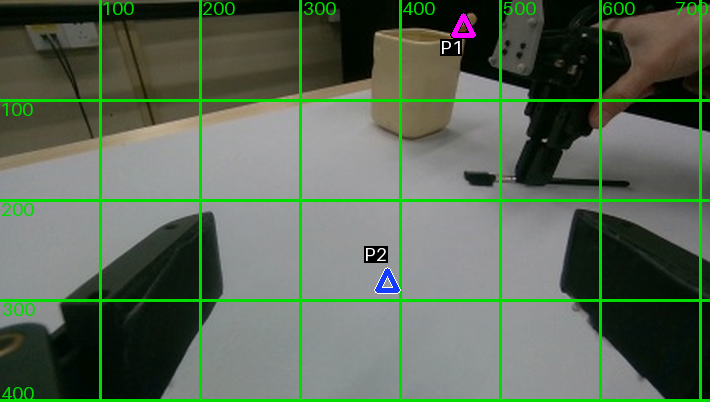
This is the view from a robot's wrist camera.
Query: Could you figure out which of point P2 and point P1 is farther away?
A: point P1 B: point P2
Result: A
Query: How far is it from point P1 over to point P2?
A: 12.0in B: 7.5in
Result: A
